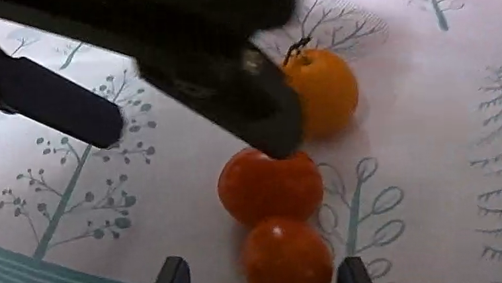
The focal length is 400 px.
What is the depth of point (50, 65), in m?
0.253
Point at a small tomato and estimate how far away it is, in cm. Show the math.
Position in the image: (288, 260)
Edge pixels: (247, 282), (325, 242)
Size in pixels = √((325 - 247)² + (282 - 242)²) = 88 px
Actual size ≈ 2.6 cm
Distance from the camera = focal length · actual size / size in pixels = 400 · 2.6 / 88 = 11.8 cm
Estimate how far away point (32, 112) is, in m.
0.123
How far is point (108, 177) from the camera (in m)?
0.177
